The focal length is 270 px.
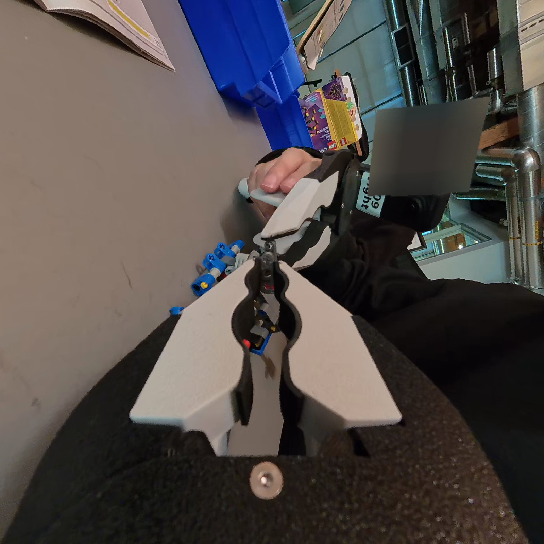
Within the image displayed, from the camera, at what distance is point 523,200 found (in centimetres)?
293.7

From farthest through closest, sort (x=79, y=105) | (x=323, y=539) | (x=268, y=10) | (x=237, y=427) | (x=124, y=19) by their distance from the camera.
(x=268, y=10) > (x=124, y=19) > (x=237, y=427) > (x=79, y=105) > (x=323, y=539)

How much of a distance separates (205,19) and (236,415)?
17.10 inches

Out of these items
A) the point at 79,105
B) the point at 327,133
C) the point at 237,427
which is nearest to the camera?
the point at 79,105

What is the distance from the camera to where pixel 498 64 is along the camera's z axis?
3.086 metres

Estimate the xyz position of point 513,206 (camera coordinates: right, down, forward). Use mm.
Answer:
(2671, -707, 3152)

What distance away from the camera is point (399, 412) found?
2.51 inches

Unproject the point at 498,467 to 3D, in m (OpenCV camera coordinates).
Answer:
(0.171, 0.149, 0.199)

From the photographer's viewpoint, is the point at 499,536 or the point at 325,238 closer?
the point at 499,536

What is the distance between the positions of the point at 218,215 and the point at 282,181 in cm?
6.5

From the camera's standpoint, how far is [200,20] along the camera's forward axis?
345mm

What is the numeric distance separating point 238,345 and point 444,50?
6200 mm

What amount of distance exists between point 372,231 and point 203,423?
0.989 meters

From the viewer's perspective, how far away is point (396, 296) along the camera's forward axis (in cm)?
42.5

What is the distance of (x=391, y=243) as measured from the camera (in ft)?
3.217

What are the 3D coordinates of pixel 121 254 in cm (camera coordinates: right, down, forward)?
(-7.7, -0.8, 13.9)

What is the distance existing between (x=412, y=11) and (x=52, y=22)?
690.2 cm

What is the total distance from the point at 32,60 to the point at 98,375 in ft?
0.479

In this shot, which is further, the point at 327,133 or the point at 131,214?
the point at 327,133

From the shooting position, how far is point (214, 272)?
0.609 ft

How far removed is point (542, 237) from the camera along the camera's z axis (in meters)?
2.963

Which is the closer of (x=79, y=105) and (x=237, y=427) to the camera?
(x=79, y=105)

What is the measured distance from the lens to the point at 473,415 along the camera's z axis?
236 millimetres
